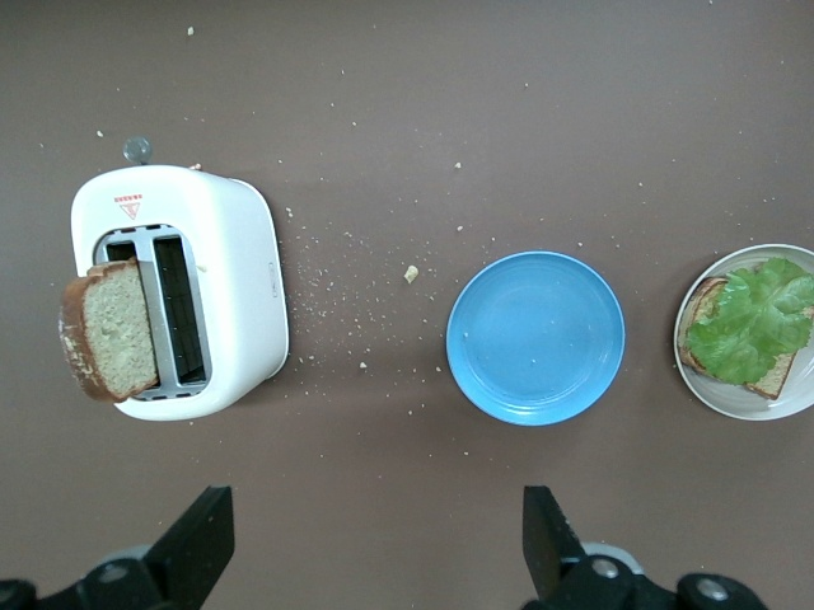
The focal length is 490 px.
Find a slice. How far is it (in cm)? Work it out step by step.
Pixel: (106, 336)
Edge pixels: (94, 267), (117, 401)
Size in pixels = sqrt((117 - 94)^2 + (401 - 267)^2) = 136 px
True size: about 10.4 cm
Distance from the camera = focal length * true size / size in pixels = 490 * 10.4 / 136 = 37.5 cm
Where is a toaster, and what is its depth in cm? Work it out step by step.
Pixel: (196, 229)
Edge pixels: (161, 166), (203, 414)
Size in pixels = sqrt((203 - 161)^2 + (414 - 166)^2) = 252 px
True size: about 21.2 cm
Distance from the camera = focal length * true size / size in pixels = 490 * 21.2 / 252 = 41.2 cm
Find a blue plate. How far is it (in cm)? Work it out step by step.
Pixel: (536, 331)
Edge pixels: (447, 338), (623, 338)
Size in pixels = 623 - 447 = 176 px
True size: about 19.7 cm
Distance from the camera = focal length * true size / size in pixels = 490 * 19.7 / 176 = 54.8 cm
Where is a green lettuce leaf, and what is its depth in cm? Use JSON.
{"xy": [756, 323], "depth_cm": 52.0}
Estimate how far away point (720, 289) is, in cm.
52.4
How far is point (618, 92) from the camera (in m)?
0.53
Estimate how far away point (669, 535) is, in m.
0.60
